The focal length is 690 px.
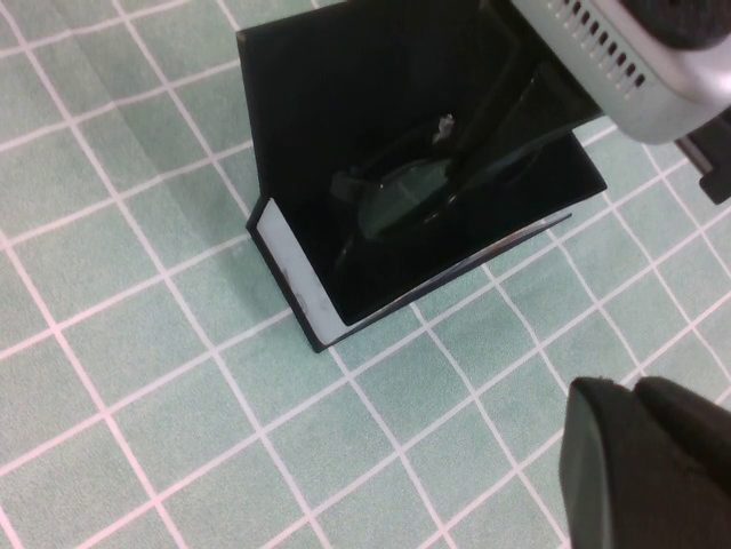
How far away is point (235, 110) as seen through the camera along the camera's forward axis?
1.100 feet

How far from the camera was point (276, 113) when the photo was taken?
0.887 feet

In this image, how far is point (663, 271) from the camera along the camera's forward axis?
1.296 feet

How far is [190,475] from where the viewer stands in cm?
27.9

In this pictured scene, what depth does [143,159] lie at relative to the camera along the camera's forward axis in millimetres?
312

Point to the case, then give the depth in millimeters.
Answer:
[292, 281], 303 millimeters

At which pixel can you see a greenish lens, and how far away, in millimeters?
(402, 197), 292 millimeters

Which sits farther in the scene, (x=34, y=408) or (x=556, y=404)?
(x=556, y=404)

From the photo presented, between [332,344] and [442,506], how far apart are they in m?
0.087

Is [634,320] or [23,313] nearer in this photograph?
[23,313]

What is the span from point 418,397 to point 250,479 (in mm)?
85

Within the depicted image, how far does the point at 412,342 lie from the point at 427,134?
98 mm

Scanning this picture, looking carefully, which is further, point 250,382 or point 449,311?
point 449,311

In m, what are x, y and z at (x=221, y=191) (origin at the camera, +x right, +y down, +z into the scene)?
(-0.065, -0.043, 0.319)

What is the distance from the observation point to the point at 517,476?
1.073 ft

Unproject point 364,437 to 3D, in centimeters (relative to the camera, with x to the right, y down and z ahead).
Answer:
(0.1, 6.8, 30.6)

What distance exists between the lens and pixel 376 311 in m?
0.292

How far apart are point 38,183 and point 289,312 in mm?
119

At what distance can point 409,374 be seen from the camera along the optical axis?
1.062 ft
